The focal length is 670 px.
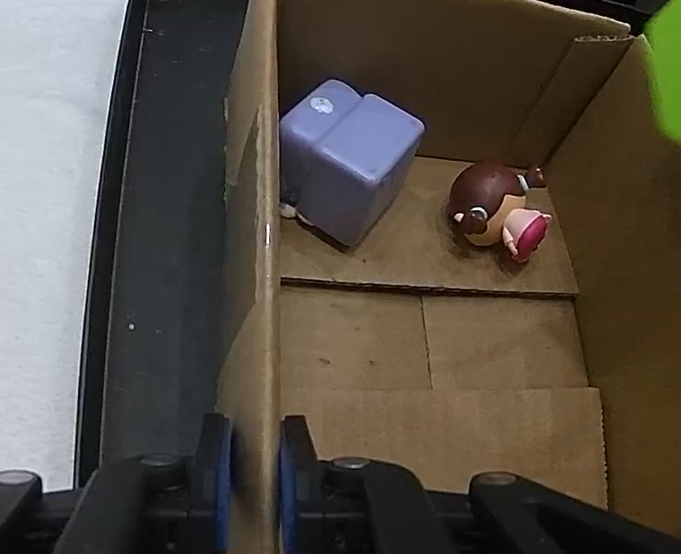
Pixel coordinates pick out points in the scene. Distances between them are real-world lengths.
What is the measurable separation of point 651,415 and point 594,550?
156 millimetres

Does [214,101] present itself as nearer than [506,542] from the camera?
No

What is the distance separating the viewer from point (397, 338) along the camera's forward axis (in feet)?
0.828

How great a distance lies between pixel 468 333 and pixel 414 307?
2.4 cm

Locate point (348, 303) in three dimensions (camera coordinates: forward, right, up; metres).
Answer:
(0.255, 0.003, -0.010)

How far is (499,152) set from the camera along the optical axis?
29.0 cm

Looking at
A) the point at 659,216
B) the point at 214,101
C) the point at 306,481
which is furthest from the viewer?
the point at 214,101

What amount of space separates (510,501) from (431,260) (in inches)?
7.22

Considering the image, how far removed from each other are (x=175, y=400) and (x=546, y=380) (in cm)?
14.2

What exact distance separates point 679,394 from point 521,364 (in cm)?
7.0

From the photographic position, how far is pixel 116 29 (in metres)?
0.312

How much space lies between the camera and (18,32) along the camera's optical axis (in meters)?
0.298

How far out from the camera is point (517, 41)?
241 millimetres

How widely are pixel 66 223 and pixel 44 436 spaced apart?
89mm

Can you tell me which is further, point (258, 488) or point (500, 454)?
point (500, 454)

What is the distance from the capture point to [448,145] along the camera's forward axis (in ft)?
0.941

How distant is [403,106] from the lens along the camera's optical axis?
0.267 metres

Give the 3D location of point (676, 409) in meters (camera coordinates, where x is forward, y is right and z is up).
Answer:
(0.202, 0.114, -0.044)

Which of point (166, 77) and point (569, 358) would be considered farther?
point (166, 77)

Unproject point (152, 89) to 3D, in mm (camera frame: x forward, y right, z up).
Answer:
(292, -86, 87)

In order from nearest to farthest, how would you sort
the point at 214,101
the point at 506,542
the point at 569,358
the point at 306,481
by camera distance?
the point at 506,542
the point at 306,481
the point at 569,358
the point at 214,101

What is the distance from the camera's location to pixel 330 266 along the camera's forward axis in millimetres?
257

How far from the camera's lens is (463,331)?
10.17 inches
